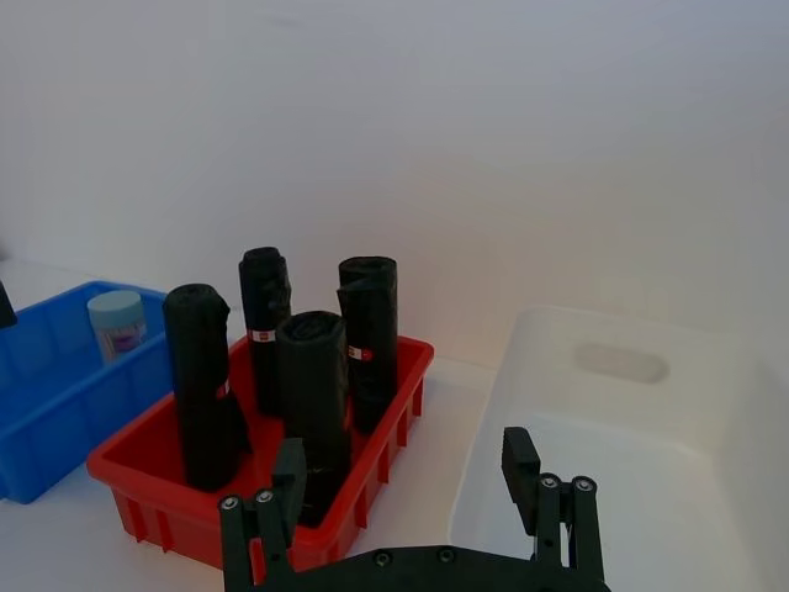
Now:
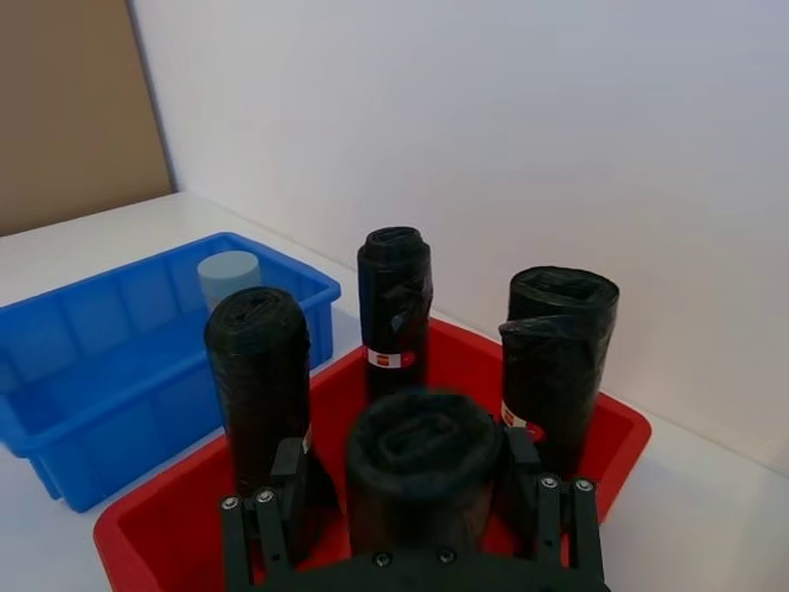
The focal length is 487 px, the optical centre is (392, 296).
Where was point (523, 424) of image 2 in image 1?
[359, 351]
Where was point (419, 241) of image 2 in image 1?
[278, 254]
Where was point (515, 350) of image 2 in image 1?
[347, 304]
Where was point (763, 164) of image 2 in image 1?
[463, 193]
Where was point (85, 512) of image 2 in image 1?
[32, 502]
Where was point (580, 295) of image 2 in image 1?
[376, 266]
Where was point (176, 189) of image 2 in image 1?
[3, 257]
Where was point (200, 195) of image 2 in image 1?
[30, 260]
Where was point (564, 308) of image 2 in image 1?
[369, 274]
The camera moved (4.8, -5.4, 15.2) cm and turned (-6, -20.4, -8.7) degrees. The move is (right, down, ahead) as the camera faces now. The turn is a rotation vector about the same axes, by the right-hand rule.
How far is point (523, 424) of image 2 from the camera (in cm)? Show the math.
Same point in image 1: (359, 351)
Lens distortion: small
With the camera's turn undone = (359, 351) rotated by (6, 20.4, 8.7) degrees = (531, 308)
Parallax in y = 308 - 424 = -116 px
Pixels from centre = 308 - 296 = 12 px
Depth = (focal length * move down - pixels from centre * move ahead) / parallax = (487 * (-5.4) - 12 * 15.2) / (-116) = (-2629.8 - 182.4) / (-116) = -2812.2 / (-116) = 24.2 cm
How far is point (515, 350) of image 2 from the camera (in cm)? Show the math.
Same point in image 1: (347, 304)
Lens distortion: small
With the camera's turn undone = (347, 304) rotated by (6, 20.4, 8.7) degrees = (527, 258)
Parallax in y = 258 - 350 = -92 px
Pixels from centre = 258 - 296 = -38 px
Depth = (focal length * move down - pixels from centre * move ahead) / parallax = (487 * (-5.4) - (-38) * 15.2) / (-92) = (-2629.8 - (-577.6)) / (-92) = -2052.2 / (-92) = 22.3 cm
